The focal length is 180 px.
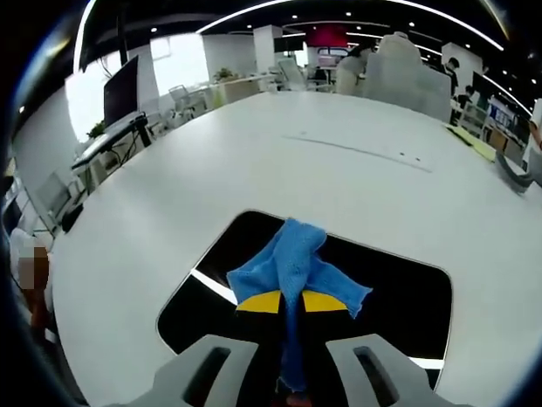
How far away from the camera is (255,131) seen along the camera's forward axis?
397 millimetres

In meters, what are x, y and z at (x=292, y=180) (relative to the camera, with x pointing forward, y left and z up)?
(0.238, -0.028, 0.030)

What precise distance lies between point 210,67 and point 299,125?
5.472 meters

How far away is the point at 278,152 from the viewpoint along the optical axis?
302 mm

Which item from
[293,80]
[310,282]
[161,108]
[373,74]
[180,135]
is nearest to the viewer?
[310,282]

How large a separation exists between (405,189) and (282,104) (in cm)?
54.6

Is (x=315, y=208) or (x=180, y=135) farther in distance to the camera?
(x=180, y=135)

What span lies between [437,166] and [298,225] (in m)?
0.318

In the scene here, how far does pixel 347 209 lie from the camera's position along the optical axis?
188 mm

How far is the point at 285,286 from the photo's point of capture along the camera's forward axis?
0.103m

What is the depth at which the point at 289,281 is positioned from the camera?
10.5cm

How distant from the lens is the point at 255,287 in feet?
0.399

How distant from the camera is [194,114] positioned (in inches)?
138.51

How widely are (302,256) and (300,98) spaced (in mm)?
739

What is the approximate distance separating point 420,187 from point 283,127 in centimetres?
31.1

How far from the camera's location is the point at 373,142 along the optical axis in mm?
306

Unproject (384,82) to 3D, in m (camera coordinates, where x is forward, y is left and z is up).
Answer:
(0.611, -0.523, 0.588)

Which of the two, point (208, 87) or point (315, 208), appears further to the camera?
point (208, 87)

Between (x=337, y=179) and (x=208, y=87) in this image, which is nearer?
(x=337, y=179)

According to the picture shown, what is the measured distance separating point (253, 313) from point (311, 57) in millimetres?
6320

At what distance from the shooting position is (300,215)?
0.625 feet

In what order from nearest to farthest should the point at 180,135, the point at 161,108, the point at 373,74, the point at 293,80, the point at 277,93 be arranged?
the point at 180,135
the point at 373,74
the point at 277,93
the point at 293,80
the point at 161,108

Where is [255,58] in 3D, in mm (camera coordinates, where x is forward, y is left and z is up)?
(4882, 643, 5016)
